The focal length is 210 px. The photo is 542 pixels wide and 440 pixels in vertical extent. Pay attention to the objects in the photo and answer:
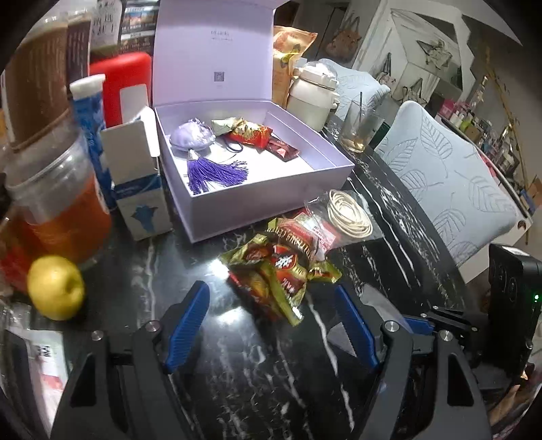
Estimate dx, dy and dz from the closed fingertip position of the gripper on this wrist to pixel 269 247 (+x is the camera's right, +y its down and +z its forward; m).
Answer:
(0.000, -0.022, 0.011)

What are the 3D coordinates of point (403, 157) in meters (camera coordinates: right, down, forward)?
(0.369, -0.198, 0.464)

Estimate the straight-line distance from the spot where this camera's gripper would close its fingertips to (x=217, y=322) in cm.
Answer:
6.2

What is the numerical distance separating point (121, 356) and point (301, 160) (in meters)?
0.340

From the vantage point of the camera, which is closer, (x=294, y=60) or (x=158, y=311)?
(x=158, y=311)

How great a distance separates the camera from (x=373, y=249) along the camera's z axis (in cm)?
25.0

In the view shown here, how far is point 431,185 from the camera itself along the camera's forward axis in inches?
16.03

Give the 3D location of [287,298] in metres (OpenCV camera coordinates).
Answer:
(0.011, 0.043, 0.124)

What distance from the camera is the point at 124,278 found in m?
0.148

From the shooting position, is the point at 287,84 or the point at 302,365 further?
the point at 287,84

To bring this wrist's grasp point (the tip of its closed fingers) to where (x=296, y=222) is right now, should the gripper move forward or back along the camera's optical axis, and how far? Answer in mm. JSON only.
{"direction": "forward", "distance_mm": 28}

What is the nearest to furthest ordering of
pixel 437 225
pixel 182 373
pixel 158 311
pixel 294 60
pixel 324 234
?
1. pixel 182 373
2. pixel 158 311
3. pixel 324 234
4. pixel 294 60
5. pixel 437 225

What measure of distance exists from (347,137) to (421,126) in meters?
0.253

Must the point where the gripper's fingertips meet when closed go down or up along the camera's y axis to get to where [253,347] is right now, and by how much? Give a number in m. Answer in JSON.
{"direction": "down", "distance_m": 0.059}

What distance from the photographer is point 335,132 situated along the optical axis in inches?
19.42

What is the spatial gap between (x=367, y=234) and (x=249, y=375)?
0.704 ft

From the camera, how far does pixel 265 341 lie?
15.2 cm

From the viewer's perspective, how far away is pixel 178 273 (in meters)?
0.168

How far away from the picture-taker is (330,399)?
12.7cm

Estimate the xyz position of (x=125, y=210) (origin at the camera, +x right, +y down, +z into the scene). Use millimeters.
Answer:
(-118, -16, 140)

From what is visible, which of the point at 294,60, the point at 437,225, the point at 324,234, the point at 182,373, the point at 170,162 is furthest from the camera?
the point at 437,225

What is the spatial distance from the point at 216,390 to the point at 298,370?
0.068m

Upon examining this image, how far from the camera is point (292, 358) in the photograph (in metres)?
0.147

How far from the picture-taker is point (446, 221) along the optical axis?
0.367 metres

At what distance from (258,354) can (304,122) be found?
411 millimetres

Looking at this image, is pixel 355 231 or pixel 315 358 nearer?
pixel 315 358
